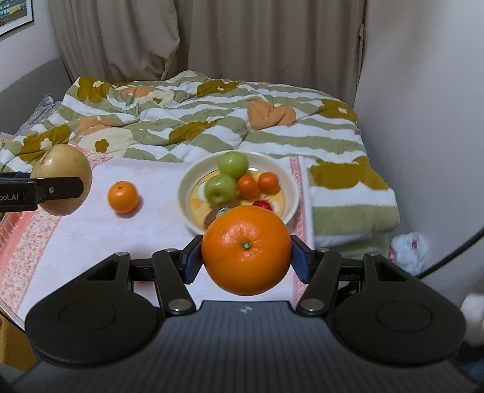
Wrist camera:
> The big orange seen at (x=246, y=246) stays put while the white bowl seen at (x=199, y=169) is moved to it. Is that move closer to the camera or farther from the camera?
closer
> Based on the photo, is the big orange seen at (x=246, y=246) narrow enough to grip with fingers that open to 0.066 m? Reply YES or NO.
YES
> To place the big orange seen at (x=246, y=246) at the white bowl seen at (x=199, y=169), would a person move it down or up in the picture?
up
